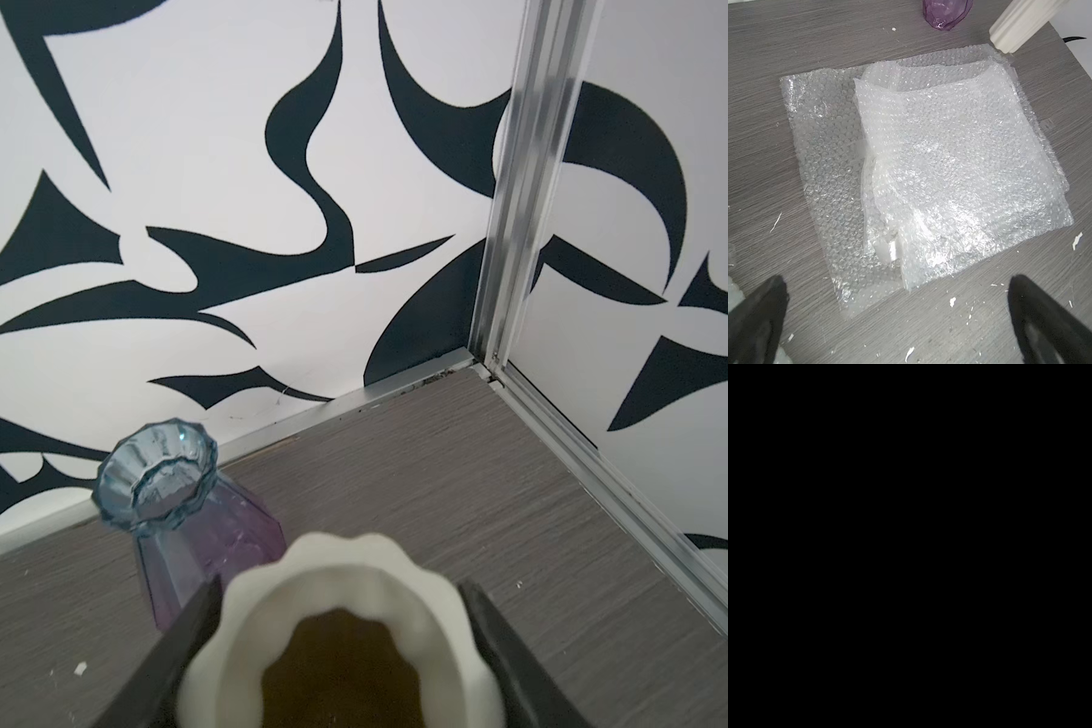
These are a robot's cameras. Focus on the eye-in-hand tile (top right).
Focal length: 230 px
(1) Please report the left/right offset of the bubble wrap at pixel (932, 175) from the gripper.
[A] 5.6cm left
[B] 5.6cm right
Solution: B
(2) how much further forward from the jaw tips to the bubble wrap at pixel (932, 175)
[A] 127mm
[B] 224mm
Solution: B
